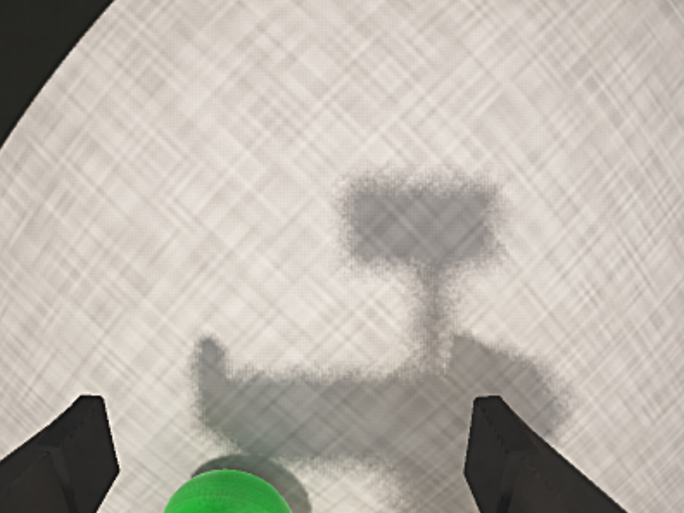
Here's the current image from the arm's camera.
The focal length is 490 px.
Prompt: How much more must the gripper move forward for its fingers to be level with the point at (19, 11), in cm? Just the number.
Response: 20.0

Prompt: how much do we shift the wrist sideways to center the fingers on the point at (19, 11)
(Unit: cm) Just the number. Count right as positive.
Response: -21.2

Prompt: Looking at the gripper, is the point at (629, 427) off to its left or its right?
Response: right

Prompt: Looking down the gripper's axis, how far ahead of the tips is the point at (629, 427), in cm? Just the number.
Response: 9.5

